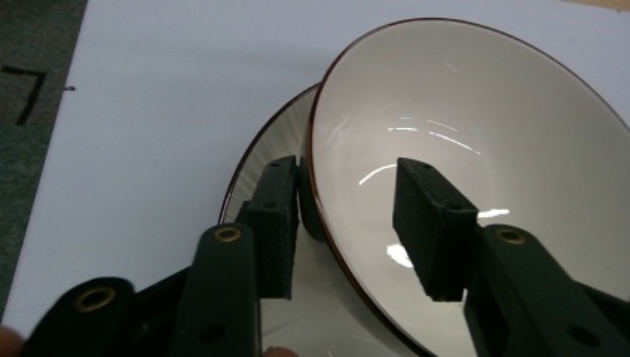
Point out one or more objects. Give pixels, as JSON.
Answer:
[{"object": "bowl", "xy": [476, 127]}]

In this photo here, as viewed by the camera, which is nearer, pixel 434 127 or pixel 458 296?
pixel 458 296

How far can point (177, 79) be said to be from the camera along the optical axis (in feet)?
0.536

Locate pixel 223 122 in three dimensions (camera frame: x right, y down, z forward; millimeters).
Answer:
(-45, -28, 160)

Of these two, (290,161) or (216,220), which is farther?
(216,220)

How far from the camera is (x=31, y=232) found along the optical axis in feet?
0.410

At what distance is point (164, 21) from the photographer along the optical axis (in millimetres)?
175

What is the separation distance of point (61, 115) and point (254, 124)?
8.6 centimetres

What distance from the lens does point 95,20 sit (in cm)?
16.6

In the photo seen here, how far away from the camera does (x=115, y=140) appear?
145mm

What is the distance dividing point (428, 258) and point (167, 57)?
0.526 ft

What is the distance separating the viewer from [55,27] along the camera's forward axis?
2.765 ft

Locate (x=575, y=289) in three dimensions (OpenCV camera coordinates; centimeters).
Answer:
(4.4, 1.9, 5.5)

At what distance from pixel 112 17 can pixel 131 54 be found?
0.088ft

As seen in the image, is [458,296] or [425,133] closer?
[458,296]

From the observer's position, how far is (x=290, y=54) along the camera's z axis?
18.5cm

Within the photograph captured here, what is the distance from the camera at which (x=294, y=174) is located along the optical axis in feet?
0.317

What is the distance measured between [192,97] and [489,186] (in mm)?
156
